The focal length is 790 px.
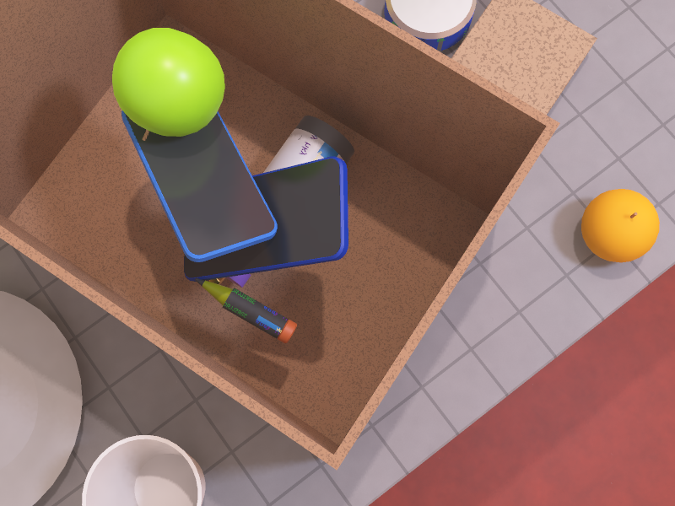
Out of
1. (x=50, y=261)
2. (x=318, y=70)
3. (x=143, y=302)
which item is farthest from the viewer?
(x=143, y=302)

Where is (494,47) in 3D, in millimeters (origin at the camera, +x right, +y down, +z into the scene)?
(145, -190, 725)

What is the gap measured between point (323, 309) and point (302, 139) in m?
0.15

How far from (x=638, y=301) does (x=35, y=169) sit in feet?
3.85

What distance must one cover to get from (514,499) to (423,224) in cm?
89.3

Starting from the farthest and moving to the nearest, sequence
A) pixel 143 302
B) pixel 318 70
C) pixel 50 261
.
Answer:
pixel 143 302 > pixel 318 70 > pixel 50 261

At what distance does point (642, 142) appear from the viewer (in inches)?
28.91

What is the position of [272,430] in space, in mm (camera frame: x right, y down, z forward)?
(-57, 154, 683)

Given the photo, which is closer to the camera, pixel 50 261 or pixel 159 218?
pixel 50 261

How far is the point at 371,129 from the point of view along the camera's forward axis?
27.81 inches

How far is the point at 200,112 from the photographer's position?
1.767 ft

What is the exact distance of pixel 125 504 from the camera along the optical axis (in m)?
0.65

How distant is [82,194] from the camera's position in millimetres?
729

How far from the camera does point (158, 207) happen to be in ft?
2.38

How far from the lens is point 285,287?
707 millimetres

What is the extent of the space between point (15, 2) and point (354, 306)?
1.192 feet

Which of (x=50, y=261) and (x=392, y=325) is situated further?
(x=392, y=325)

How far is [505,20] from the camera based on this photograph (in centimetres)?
73.1

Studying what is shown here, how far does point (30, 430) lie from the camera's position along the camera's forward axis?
2.240 ft

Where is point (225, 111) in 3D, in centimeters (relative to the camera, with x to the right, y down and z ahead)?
(-10.6, -13.4, 74.4)

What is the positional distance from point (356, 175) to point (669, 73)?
31.5 cm

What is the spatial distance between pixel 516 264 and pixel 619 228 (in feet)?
0.32
